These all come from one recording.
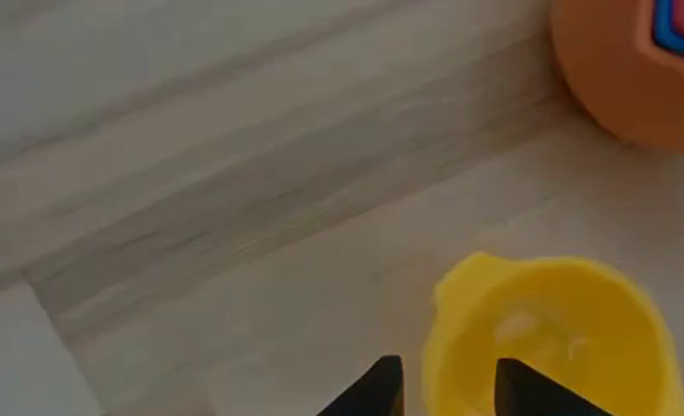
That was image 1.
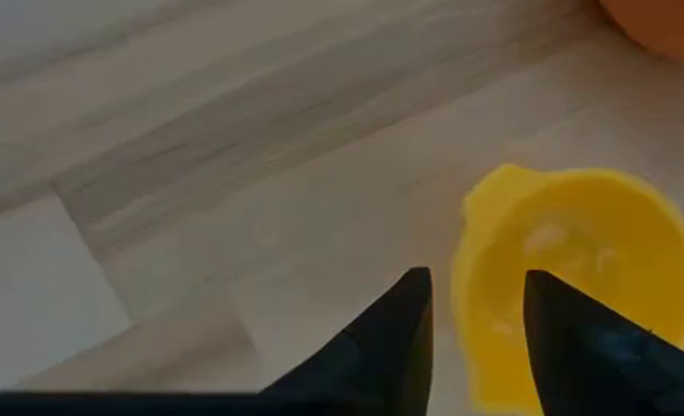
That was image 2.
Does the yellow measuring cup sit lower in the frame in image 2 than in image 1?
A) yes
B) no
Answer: B
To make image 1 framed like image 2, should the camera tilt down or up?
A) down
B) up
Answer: A
